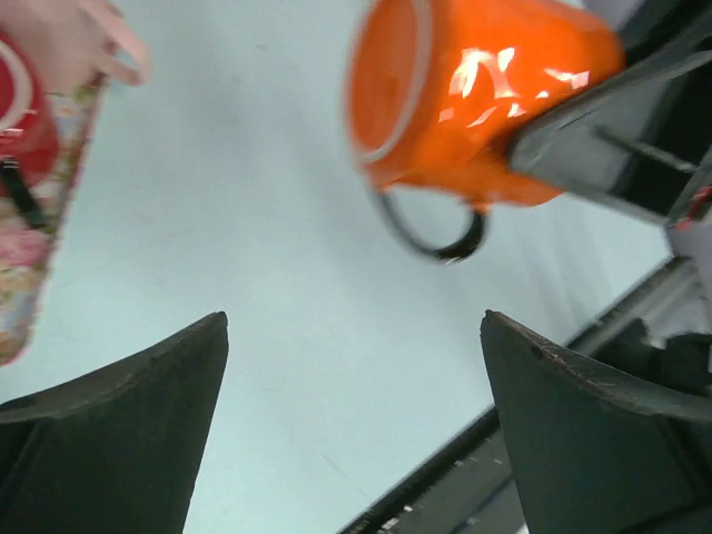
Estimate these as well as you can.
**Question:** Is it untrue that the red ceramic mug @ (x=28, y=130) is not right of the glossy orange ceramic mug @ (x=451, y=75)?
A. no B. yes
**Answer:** A. no

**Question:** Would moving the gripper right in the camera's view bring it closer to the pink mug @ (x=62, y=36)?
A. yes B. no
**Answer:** B. no

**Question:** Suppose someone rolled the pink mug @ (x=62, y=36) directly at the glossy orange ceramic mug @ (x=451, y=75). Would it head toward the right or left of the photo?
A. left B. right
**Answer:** B. right

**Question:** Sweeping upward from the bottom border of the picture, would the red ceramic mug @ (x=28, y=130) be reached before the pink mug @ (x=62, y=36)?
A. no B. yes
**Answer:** B. yes

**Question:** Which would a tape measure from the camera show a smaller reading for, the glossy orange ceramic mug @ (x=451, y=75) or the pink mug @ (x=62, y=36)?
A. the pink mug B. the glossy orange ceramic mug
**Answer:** B. the glossy orange ceramic mug

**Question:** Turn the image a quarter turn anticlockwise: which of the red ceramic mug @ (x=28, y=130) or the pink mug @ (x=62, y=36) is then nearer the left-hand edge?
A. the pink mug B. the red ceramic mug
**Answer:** A. the pink mug

